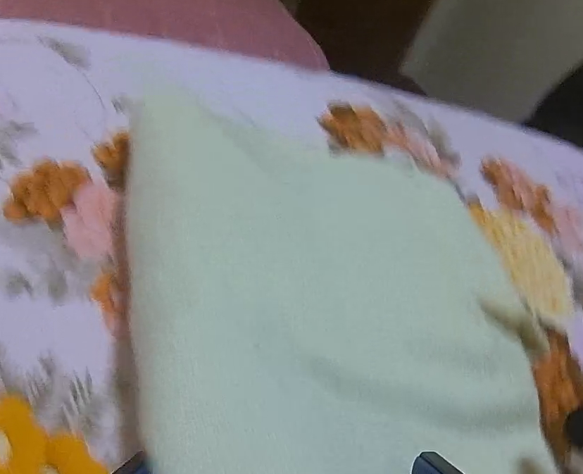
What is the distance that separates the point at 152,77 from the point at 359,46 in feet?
10.44

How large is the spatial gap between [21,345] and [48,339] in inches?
0.45

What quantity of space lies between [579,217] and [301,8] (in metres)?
2.86

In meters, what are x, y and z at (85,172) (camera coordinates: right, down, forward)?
(-0.112, -0.039, 0.275)

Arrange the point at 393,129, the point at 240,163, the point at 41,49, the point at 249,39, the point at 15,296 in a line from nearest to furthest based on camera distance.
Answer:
the point at 15,296 → the point at 240,163 → the point at 41,49 → the point at 393,129 → the point at 249,39

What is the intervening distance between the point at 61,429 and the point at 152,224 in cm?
8.6

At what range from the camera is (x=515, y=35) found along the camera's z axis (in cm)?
270.7

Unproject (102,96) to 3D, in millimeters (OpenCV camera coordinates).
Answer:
(-123, -97, 328)

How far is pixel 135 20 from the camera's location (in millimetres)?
1241

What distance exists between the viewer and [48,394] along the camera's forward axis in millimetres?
174

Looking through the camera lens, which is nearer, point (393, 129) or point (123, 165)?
point (123, 165)

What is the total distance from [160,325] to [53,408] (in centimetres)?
5.5

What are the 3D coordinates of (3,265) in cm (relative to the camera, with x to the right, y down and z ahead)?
(-12.8, 0.8, 21.1)

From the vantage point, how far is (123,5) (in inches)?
51.80

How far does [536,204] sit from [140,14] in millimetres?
1190

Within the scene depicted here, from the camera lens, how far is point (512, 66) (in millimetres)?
2736

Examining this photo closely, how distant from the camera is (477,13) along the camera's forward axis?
3.00 m

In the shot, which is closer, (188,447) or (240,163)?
(188,447)

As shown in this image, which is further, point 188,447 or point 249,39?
point 249,39

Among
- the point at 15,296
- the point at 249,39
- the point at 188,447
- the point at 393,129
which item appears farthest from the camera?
the point at 249,39

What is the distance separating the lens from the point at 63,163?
10.74 inches

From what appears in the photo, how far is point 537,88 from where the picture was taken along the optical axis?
2.55m

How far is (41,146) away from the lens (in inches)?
10.80
